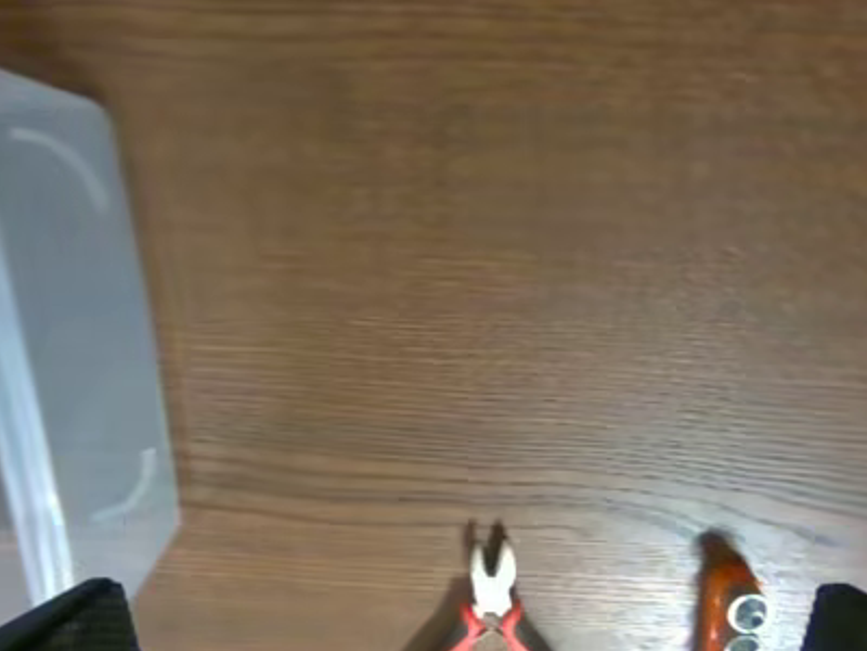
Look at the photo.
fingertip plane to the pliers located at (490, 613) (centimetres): 14
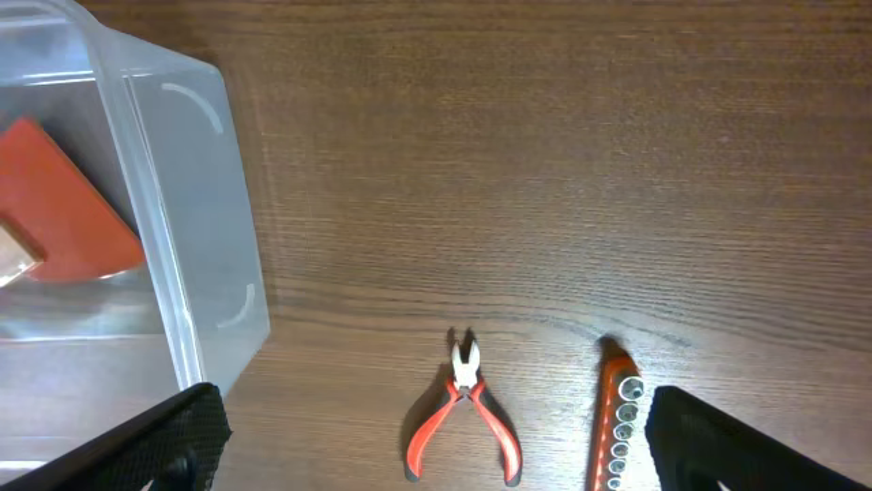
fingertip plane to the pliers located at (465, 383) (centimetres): 14
